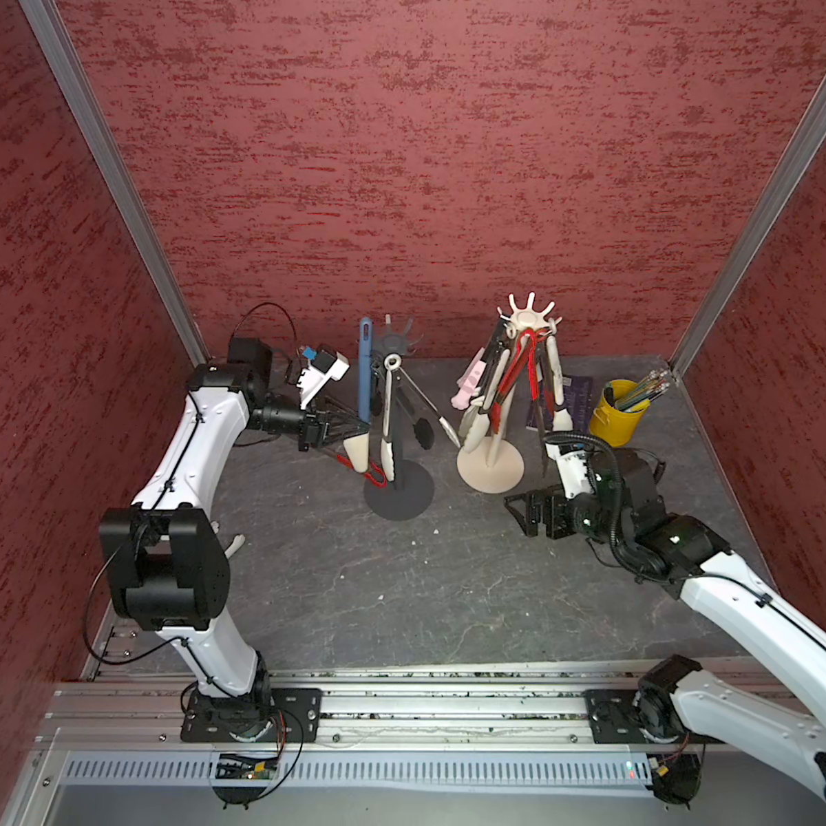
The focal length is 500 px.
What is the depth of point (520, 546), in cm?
93.7
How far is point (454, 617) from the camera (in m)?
0.851
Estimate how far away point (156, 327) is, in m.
1.060
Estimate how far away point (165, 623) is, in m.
0.520
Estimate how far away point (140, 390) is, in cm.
99.8
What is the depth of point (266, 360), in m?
0.738
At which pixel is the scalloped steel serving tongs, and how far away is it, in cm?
(475, 419), 82.2 cm
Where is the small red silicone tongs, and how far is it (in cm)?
(531, 335), 70.4 cm
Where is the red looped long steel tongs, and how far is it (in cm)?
(536, 338), 71.8 cm
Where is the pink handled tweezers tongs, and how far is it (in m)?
(468, 385), 0.800 m
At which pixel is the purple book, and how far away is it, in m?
(579, 394), 1.160 m
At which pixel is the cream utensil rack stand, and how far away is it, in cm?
(490, 466), 103.8 cm
